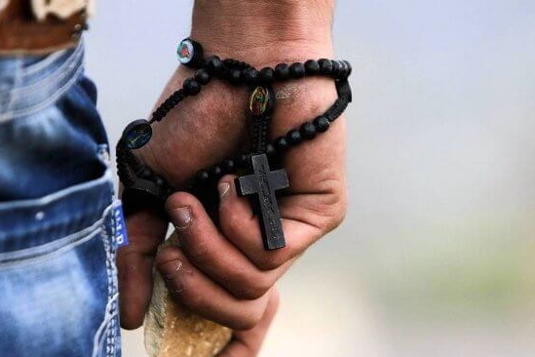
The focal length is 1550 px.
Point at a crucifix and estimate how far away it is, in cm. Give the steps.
Location: (262, 172)
Edge pixels: (258, 86), (270, 250)
Size in the image = √((270 − 258)² + (250 − 86)²) = 164 px
Physical size ≈ 7.1 cm
Distance = focal length × physical size ÷ size in the image = 1550 × 7.1 ÷ 164 = 67.1 cm
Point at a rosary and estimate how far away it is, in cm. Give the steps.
Location: (244, 163)
Edge pixels: (125, 188), (351, 69)
Size in the image = √((351 − 125)² + (188 − 69)²) = 255 px
Physical size ≈ 11.2 cm
Distance = focal length × physical size ÷ size in the image = 1550 × 11.2 ÷ 255 = 68.1 cm
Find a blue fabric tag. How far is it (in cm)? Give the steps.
Location: (120, 226)
Edge pixels: (118, 202), (122, 246)
Size in the image = √((122 − 118)² + (246 − 202)²) = 44 px
Physical size ≈ 1.7 cm
Distance = focal length × physical size ÷ size in the image = 1550 × 1.7 ÷ 44 = 59.9 cm
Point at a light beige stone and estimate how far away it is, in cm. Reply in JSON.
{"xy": [177, 335], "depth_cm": 73.9}
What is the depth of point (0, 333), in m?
0.552
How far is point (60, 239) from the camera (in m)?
0.564
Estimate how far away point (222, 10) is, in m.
0.679
